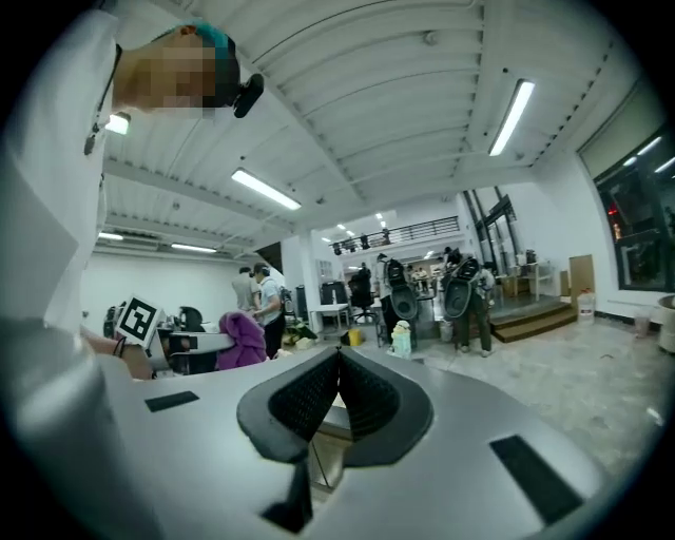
Is the distance from the camera to the spot at pixel [268, 194] greater than the distance to the purple cloth at [243, 339]?
Answer: yes
Pick the nearer of the spot at pixel [429, 342] and the spot at pixel [312, 319].
Answer: the spot at pixel [429, 342]
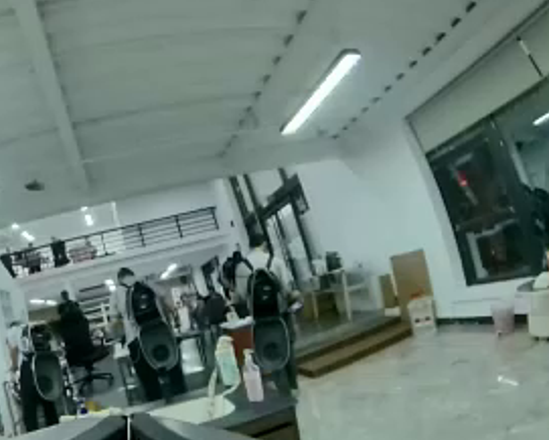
Is the distance from the camera to the spot at pixel [369, 211] greater than the distance to the spot at pixel [353, 94]?
Answer: yes
Pick the nearer of the spot at pixel [306, 112] and the spot at pixel [21, 21].
Answer: the spot at pixel [21, 21]
